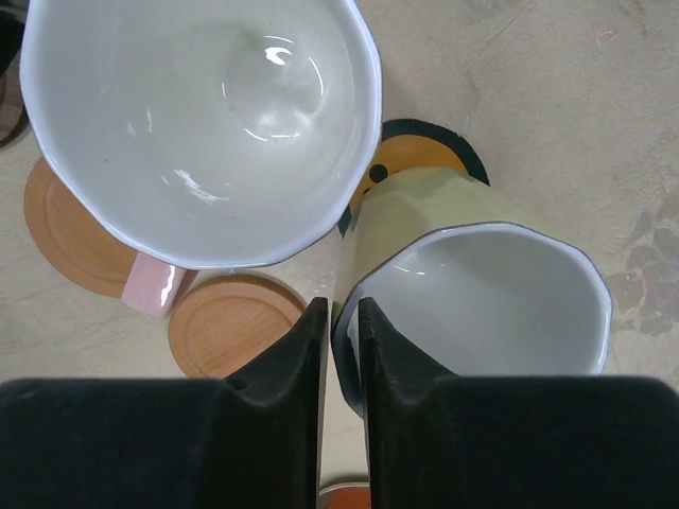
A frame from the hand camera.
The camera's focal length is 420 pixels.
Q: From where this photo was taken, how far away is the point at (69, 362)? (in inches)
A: Roughly 10.5 in from the viewpoint.
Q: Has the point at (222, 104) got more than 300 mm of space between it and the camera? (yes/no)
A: no
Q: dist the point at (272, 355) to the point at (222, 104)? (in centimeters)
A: Around 13.7 cm.
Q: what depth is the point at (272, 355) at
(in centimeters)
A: It's roughly 9.2 cm from the lens.
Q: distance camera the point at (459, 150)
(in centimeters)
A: The point at (459, 150) sits about 21.2 cm away.
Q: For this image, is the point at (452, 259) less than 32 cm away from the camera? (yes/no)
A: yes
